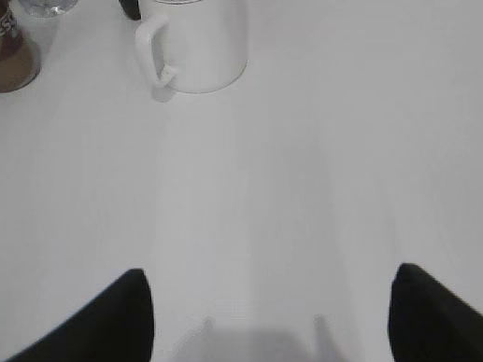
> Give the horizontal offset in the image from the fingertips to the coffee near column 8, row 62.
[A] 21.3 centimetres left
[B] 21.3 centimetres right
[A] 21.3 centimetres left
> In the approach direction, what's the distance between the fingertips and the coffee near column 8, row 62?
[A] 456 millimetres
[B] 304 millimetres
[B] 304 millimetres
